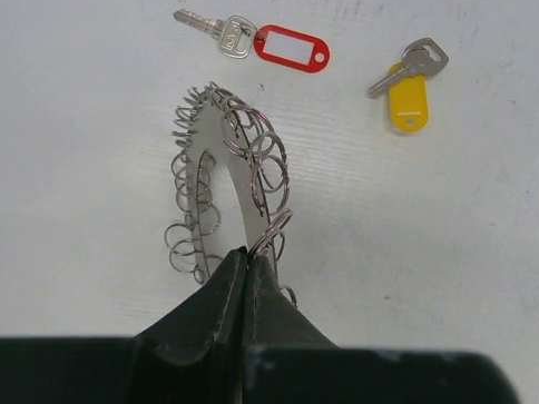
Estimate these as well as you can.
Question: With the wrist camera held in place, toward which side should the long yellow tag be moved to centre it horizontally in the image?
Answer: left

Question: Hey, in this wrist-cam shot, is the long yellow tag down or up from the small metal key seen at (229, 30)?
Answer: down

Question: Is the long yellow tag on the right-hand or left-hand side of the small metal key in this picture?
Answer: right

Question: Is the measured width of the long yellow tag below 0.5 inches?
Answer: nope

